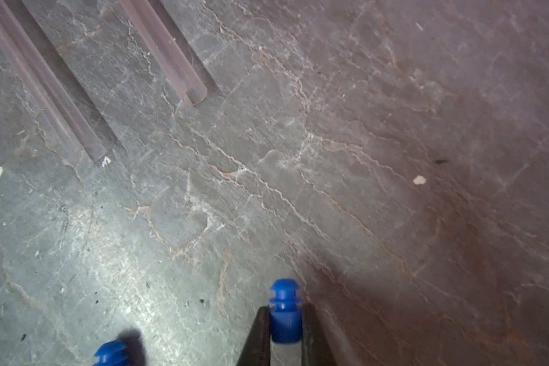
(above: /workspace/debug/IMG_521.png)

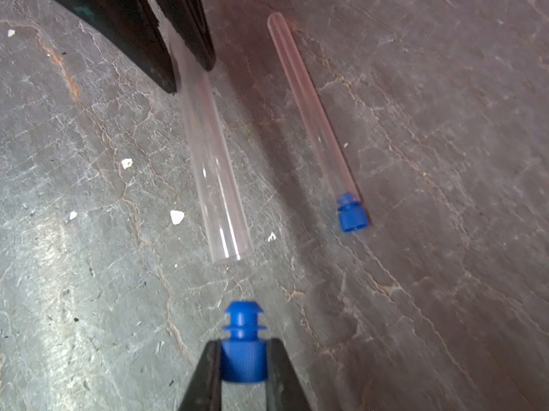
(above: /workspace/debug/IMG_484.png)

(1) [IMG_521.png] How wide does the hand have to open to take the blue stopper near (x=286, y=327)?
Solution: 1.2 centimetres
